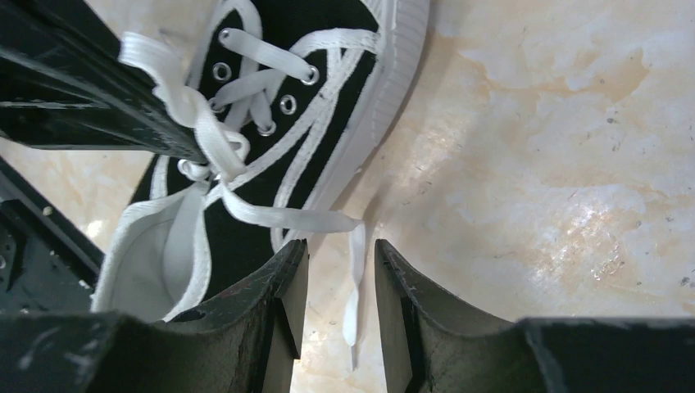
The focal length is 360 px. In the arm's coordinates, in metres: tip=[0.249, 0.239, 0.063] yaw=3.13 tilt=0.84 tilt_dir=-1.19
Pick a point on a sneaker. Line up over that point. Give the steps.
Sneaker: pixel (288, 101)
Going straight down, the gripper lands at: (376, 226)
Gap right in the picture ~ -0.027 m
Gap up in the picture ~ 0.062 m
Picture right, in the arm's axes = (cos(yaw), sin(yaw)) = (cos(3.13), sin(3.13)) = (-1.000, 0.012)
Picture up, in the arm's axes = (-sin(yaw), cos(yaw)) = (-0.012, -1.000)
Move = gap right * picture right + gap up * picture up = -0.027 * (-1.000, 0.012) + 0.062 * (-0.012, -1.000) = (0.026, -0.062) m
Target = tip + move = (0.249, 0.239) + (0.026, -0.062) = (0.275, 0.177) m
Length of the move = sqrt(0.026**2 + (-0.062)**2) = 0.067 m
Lined up already (within 0.02 m)? 0.067 >= 0.02, so no
